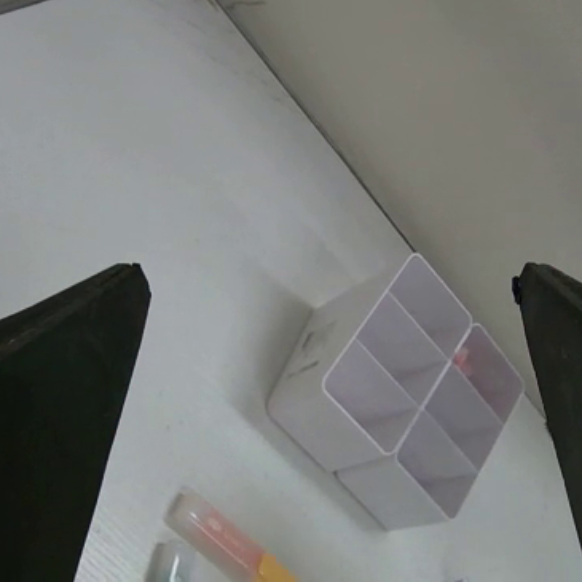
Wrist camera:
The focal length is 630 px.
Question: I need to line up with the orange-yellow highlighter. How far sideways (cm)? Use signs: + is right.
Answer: -7.8

